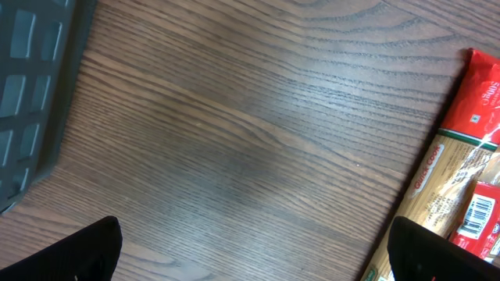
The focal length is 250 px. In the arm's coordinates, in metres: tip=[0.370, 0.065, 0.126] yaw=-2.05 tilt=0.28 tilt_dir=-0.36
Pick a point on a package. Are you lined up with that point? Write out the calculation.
Package: pixel (464, 144)
Going straight down, the gripper lands at: (255, 153)
Gap right in the picture ~ 0.164 m
Gap up in the picture ~ 0.014 m
Picture right, in the arm's axes = (cos(yaw), sin(yaw)) = (cos(-2.05), sin(-2.05)) = (-0.461, -0.887)
Picture up, in the arm's axes = (-sin(yaw), cos(yaw)) = (0.887, -0.461)
Move = gap right * picture right + gap up * picture up = 0.164 * (-0.461, -0.887) + 0.014 * (0.887, -0.461) = (-0.063, -0.152) m
New position = tip + move = (0.370, 0.065) + (-0.063, -0.152) = (0.307, -0.087) m
Distance to move = sqrt((-0.063)**2 + (-0.152)**2) = 0.165 m
Lined up (within 0.02 m)? 0.165 >= 0.02, so no
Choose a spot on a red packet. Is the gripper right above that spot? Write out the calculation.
Red packet: pixel (474, 236)
Going straight down, the gripper lands at: (255, 153)
Gap right in the picture ~ 0.166 m
Gap up in the picture ~ -0.052 m
Picture right, in the arm's axes = (cos(yaw), sin(yaw)) = (cos(-2.05), sin(-2.05)) = (-0.461, -0.887)
Picture up, in the arm's axes = (-sin(yaw), cos(yaw)) = (0.887, -0.461)
Move = gap right * picture right + gap up * picture up = 0.166 * (-0.461, -0.887) + (-0.052) * (0.887, -0.461) = (-0.123, -0.123) m
New position = tip + move = (0.370, 0.065) + (-0.123, -0.123) = (0.247, -0.058) m
Distance to move = sqrt((-0.123)**2 + (-0.123)**2) = 0.174 m
Lined up (within 0.02 m)? 0.174 >= 0.02, so no
